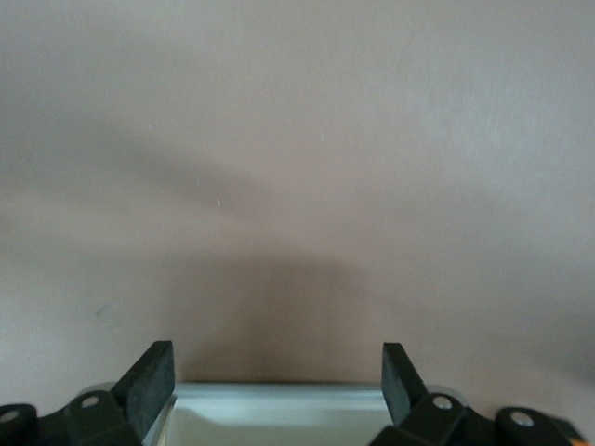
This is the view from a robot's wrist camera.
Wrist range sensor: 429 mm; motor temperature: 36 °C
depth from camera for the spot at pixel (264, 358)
393 millimetres
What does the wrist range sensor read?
The wrist range sensor reads 429 mm.
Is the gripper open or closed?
The gripper is open, with a wide gap between its fingers.
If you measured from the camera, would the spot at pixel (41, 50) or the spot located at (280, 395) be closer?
The spot at pixel (41, 50)
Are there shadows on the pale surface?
Yes, soft shadows fall across the pale surface.
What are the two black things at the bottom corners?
They are the fingers of the robot's gripper.
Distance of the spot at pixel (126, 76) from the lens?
291 millimetres
